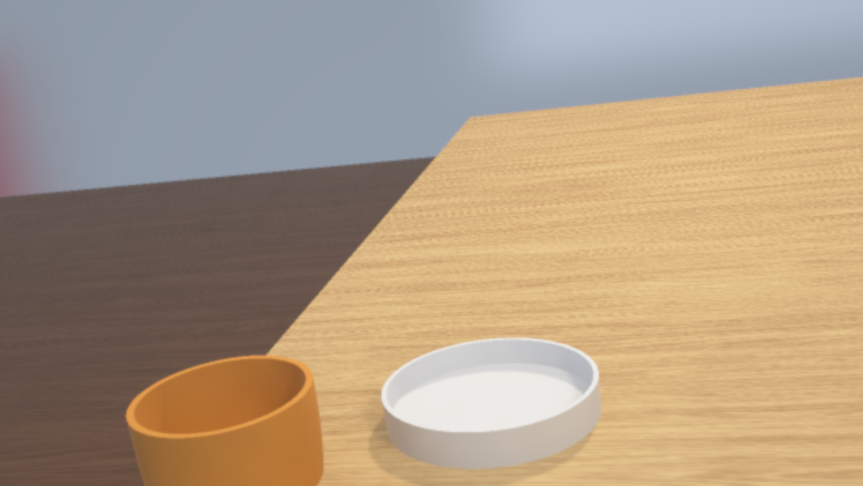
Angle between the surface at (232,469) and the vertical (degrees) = 1
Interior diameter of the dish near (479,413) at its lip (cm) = 10.9
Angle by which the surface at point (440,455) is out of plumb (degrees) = 1
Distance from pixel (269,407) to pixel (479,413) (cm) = 11.0
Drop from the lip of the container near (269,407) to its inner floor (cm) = 4.5
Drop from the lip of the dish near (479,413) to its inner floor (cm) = 1.5
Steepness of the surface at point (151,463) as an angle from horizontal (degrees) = 88
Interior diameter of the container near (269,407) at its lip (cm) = 8.2
